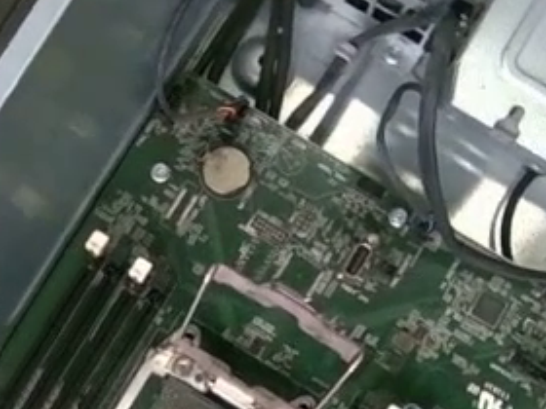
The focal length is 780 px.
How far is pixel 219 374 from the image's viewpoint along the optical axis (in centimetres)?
30.5

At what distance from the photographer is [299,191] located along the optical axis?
1.080 ft

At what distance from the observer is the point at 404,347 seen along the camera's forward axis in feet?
1.037

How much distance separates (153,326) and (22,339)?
0.179 feet

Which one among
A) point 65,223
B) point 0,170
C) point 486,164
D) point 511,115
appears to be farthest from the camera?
point 486,164

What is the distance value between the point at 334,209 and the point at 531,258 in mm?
90

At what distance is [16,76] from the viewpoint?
0.179 meters

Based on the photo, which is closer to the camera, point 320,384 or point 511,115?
point 511,115

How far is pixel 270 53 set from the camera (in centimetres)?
34.8

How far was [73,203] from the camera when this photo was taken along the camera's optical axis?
1.004 feet

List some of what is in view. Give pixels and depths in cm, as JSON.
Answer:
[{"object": "cpu cover", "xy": [291, 308], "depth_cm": 31.8}]

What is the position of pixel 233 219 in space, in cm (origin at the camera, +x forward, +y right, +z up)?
(32.5, -1.7, -0.7)

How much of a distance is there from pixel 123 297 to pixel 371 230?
10.6cm

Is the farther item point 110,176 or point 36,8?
point 110,176

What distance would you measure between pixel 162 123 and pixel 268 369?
0.369ft

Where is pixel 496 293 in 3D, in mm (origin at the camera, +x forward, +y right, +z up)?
(326, 92, -37)

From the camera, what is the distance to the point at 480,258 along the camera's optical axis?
0.318m

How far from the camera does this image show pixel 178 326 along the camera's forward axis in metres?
0.315
